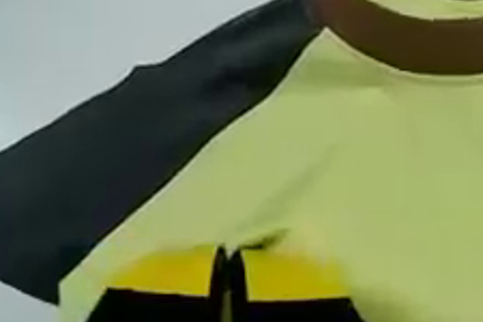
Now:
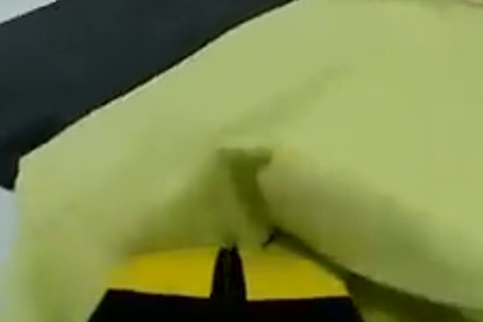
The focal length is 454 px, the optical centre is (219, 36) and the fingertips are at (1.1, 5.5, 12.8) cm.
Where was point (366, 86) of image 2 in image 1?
[336, 186]
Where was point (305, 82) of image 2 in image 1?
[287, 184]
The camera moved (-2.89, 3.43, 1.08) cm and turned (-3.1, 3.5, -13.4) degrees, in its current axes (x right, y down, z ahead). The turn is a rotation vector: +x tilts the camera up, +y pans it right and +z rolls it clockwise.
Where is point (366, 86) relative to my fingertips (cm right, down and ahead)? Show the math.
In image 1: (336, 186)
Lens distortion: large, but it mostly cancels out here
Without the rotation = (336, 186) rotated by (3.1, -3.5, 13.4) degrees = (272, 177)
Shift in x = 272 - 366 = -94 px
Pixels from centre = 272 - 219 = 53 px
Depth = (focal length * move right - pixels from centre * move ahead) / shift = (454 * (-2.89) - 53 * 1.08) / (-94) = (-1312.06 - 57.24) / (-94) = -1369.3 / (-94) = 14.6 cm
Right of the camera ≈ 4.9 cm
Down from the camera ≈ 1.7 cm
Offset = (right, down, depth) - fingertips = (4.9, 1.7, 14.6) - (1.1, 5.5, 12.8) = (3.8, -3.8, 1.8) cm
Between the fingers? no
